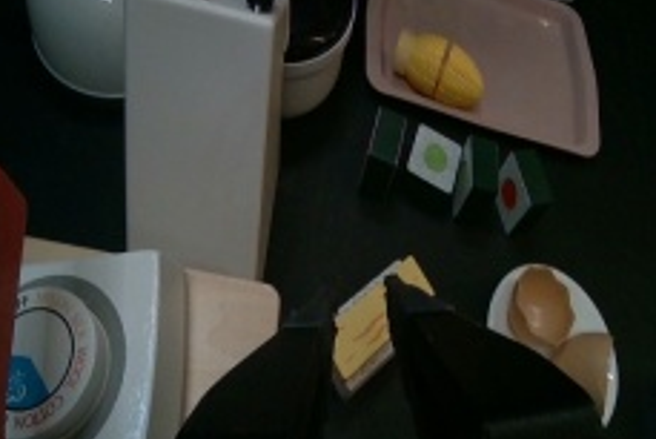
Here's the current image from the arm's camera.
(1) Who is nearer to the camera, the white plate near [588, 317] or the pink tray?
Solution: the white plate
(2) What does the corn cob measure lengthwise?
Solution: 7.2 cm
(3) Give the depth of the corn cob relative to the camera.
Solution: 34.8 cm
